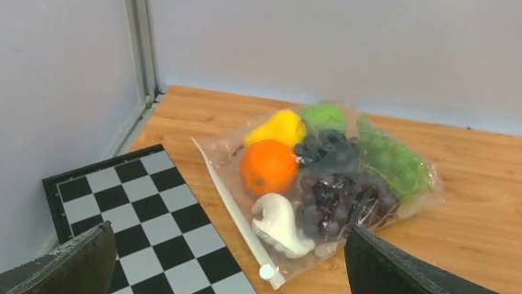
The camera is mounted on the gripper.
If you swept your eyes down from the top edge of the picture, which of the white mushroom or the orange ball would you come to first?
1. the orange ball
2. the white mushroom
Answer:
1.
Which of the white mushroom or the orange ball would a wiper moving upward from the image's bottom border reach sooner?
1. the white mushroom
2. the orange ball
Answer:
1.
